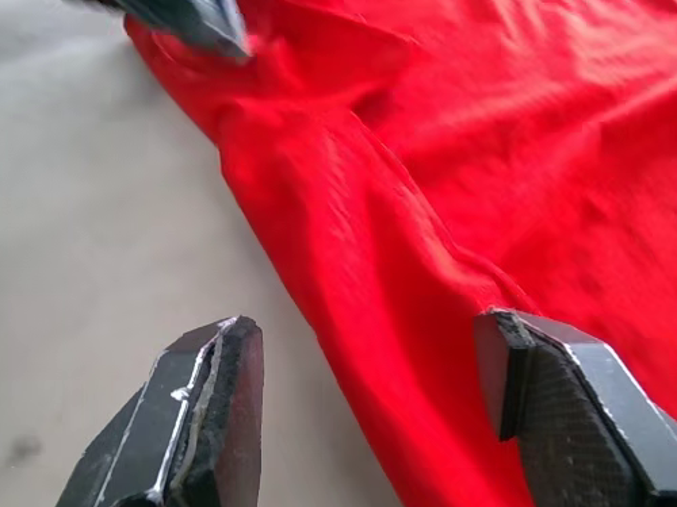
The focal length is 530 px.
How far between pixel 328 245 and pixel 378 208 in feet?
0.074

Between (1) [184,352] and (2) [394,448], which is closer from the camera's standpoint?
(1) [184,352]

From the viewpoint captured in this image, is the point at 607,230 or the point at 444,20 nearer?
the point at 607,230

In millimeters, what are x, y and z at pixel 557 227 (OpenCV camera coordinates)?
(73, -8, 179)

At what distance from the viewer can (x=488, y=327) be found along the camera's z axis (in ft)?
0.301

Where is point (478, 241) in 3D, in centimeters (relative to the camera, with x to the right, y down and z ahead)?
(4.6, -0.4, 17.6)

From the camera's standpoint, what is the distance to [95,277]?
0.171 metres

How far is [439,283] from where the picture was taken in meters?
0.143

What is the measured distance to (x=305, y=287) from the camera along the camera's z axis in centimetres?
15.3

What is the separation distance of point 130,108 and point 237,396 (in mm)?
189

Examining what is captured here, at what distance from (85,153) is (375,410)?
0.157m

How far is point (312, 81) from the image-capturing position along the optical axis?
22.4cm

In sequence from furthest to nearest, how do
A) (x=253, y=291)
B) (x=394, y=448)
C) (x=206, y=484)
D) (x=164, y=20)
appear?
(x=164, y=20) → (x=253, y=291) → (x=394, y=448) → (x=206, y=484)

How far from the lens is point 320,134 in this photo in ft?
0.609

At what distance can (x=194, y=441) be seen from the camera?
0.061 metres

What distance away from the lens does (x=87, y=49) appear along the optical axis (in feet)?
0.839

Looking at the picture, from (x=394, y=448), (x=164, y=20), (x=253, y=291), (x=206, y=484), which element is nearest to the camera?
(x=206, y=484)

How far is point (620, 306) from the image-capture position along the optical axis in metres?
0.160

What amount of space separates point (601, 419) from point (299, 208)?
11.8 cm

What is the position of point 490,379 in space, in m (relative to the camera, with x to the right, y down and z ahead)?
(0.026, 0.022, 0.091)

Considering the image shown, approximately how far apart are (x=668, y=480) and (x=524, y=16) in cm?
25.4
